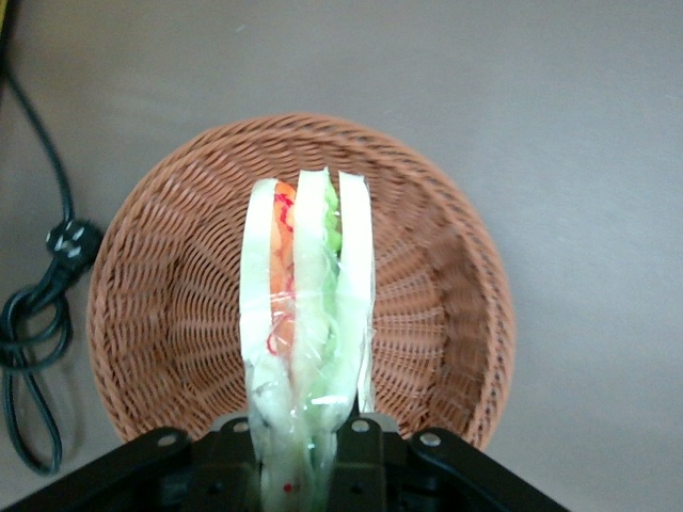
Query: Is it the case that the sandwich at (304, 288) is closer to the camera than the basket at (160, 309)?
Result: yes
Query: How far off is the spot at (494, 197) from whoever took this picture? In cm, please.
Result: 30.7
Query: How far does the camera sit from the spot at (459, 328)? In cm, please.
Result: 28.8
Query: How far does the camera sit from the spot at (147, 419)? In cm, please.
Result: 30.6
